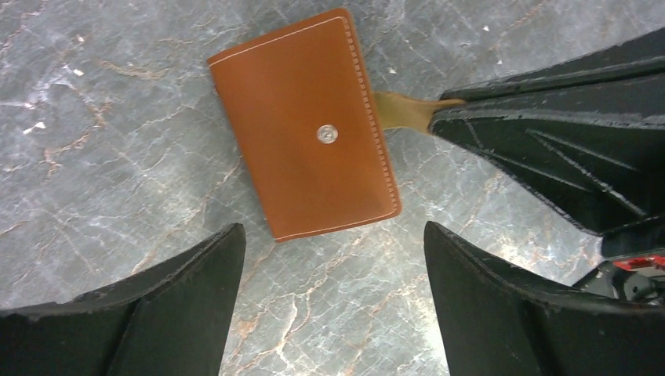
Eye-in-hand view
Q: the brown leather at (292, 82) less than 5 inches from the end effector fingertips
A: Yes
